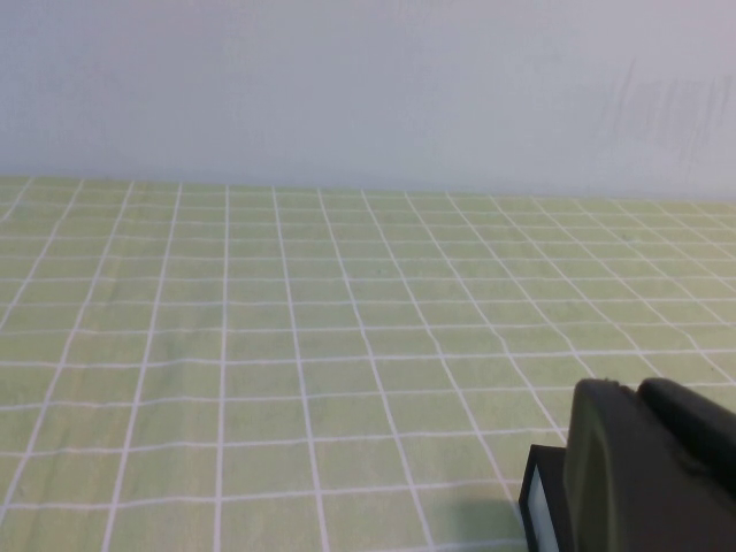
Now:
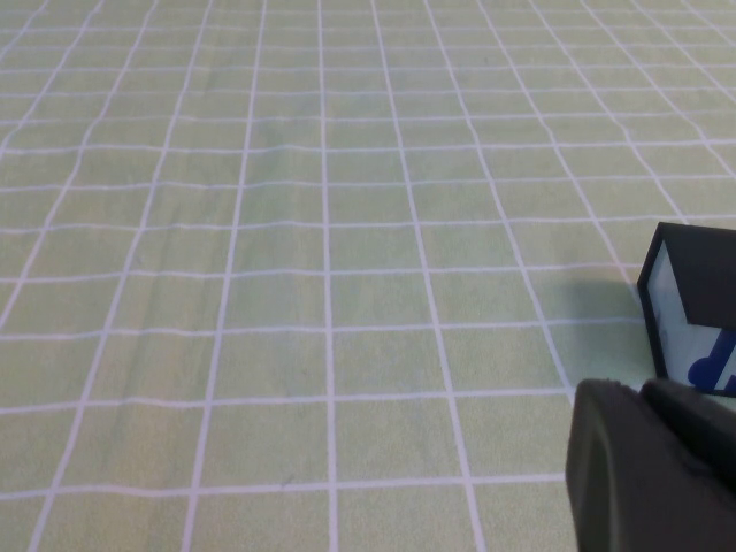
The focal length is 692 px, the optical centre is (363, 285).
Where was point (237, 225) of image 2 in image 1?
[128, 448]
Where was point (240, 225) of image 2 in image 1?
[132, 448]
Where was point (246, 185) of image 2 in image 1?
[141, 402]
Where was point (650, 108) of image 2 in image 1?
[525, 320]
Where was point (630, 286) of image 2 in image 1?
[512, 504]
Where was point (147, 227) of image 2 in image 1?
[34, 452]
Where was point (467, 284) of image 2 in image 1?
[358, 506]
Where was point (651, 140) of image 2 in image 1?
[527, 351]
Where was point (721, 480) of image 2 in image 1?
on the gripper
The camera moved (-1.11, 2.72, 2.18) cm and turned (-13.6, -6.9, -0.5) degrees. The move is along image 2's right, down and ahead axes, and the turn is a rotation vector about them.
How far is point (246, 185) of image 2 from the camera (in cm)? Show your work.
Match in image 1: (141, 402)
Lens distortion: small
With the camera's turn undone = (141, 402) rotated by (13.6, 6.9, 0.5) degrees = (232, 234)
Parallax in y = 234 - 185 = 49 px
Pixels from centre = 234 - 285 = -51 px
Depth = (focal length * move down - pixels from centre * move ahead) / parallax = (692 * 2.72 - (-51) * 2.18) / 49 = (1882.24 - (-111.18)) / 49 = 1993.42 / 49 = 40.7 cm
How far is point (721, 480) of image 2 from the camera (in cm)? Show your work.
Match in image 1: it moves with the camera, so can't triangulate
Depth by eye ≈ 8.2 cm
